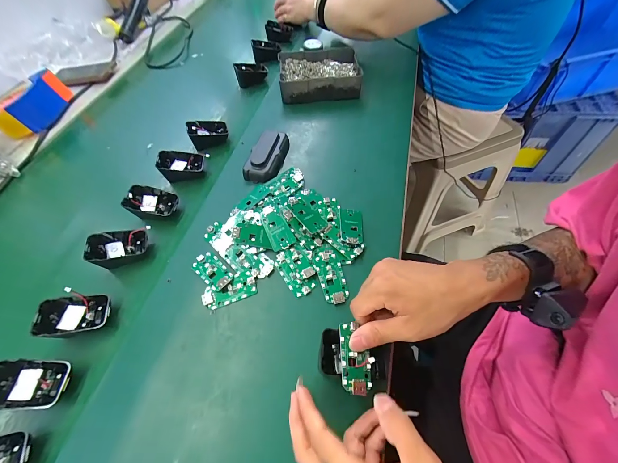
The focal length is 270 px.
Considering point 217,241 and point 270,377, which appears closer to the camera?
point 270,377

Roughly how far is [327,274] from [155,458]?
246 mm

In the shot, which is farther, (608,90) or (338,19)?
(608,90)

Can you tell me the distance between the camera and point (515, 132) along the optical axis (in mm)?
813

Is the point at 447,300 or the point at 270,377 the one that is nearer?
the point at 447,300

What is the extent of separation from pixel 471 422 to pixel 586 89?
1.30 metres

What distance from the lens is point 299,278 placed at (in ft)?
1.11

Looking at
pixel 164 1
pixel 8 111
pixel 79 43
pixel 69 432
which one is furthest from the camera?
pixel 164 1

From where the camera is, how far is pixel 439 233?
1.05 m

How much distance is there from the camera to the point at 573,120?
3.552 ft

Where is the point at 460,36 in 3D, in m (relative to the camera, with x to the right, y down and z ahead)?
(0.339, -0.435, 0.605)

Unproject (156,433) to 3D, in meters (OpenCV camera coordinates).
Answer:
(-0.149, 0.197, 0.265)

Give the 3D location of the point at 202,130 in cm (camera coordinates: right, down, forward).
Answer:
(-19.3, -18.3, 49.0)

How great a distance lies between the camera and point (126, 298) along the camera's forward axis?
356 mm

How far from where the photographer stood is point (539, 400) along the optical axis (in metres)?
0.32

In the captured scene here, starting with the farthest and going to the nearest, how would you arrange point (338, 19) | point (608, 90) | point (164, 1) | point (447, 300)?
point (608, 90), point (164, 1), point (338, 19), point (447, 300)

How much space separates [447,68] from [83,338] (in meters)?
0.87

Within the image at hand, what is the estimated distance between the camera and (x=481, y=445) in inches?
14.00

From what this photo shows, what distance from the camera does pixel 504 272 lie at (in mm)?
266

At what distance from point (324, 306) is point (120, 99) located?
32.13 inches

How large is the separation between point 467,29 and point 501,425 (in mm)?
731

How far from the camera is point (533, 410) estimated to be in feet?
1.06

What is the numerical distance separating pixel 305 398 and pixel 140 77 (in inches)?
34.08
